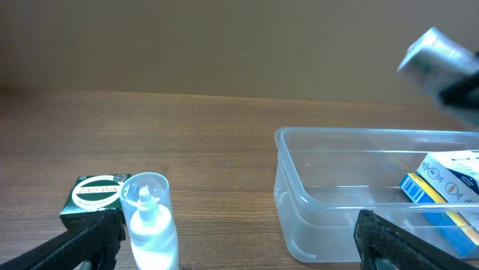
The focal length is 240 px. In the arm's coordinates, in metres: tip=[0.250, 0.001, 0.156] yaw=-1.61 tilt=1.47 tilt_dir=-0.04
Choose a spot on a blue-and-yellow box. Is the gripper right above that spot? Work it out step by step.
Blue-and-yellow box: at (425, 193)
Where the gripper would land: below the picture
Gap right in the picture ~ 0.259 m
Gap up in the picture ~ 0.172 m
Picture right, in the arm's axes = (cos(yaw), sin(yaw)) = (cos(-1.61), sin(-1.61)) = (-0.039, -0.999)
Picture up, in the arm's axes = (-sin(yaw), cos(yaw)) = (0.999, -0.039)
Move = gap right * picture right + gap up * picture up = 0.259 * (-0.039, -0.999) + 0.172 * (0.999, -0.039) = (0.162, -0.265) m
Target = tip + move = (0.250, 0.001) + (0.162, -0.265) = (0.412, -0.264) m
Distance to move = sqrt(0.162**2 + (-0.265)**2) = 0.311 m
Lined up (within 0.02 m)? 0.311 >= 0.02, so no
